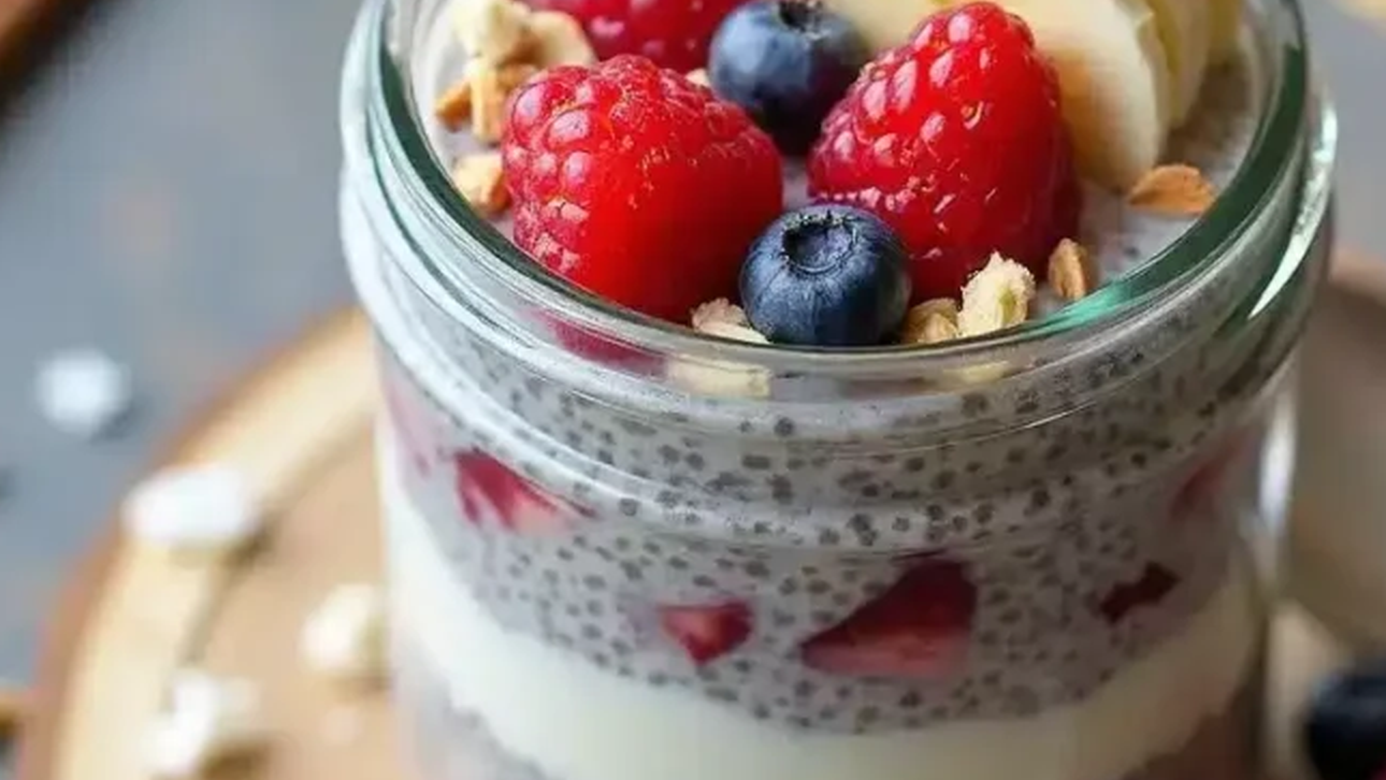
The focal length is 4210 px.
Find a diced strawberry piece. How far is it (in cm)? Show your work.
Position in the image: (903, 628)
Opposite edges: (813, 669), (974, 596)
Size in pixels = sqrt((974 - 813)^2 + (669 - 596)^2) = 177 px
Real size: about 1.4 cm
Depth = focal length * real size / size in pixels = 4210 * 1.4 / 177 = 33.3 cm
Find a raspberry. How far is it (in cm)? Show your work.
Position in the image: (957, 147)
Opposite edges: (937, 13), (965, 284)
Size in pixels = sqrt((965 - 937)^2 + (284 - 13)^2) = 272 px
Real size: about 2.1 cm
Depth = focal length * real size / size in pixels = 4210 * 2.1 / 272 = 32.5 cm
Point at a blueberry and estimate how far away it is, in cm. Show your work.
Position in the image: (826, 278)
Opposite edges: (738, 280), (910, 276)
Size in pixels = sqrt((910 - 738)^2 + (280 - 276)^2) = 172 px
Real size: about 1.3 cm
Depth = focal length * real size / size in pixels = 4210 * 1.3 / 172 = 31.8 cm
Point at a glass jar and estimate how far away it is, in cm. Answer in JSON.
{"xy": [826, 591], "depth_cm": 33.7}
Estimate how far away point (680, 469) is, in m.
0.332
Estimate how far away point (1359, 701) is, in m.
0.411
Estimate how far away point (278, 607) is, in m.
0.420
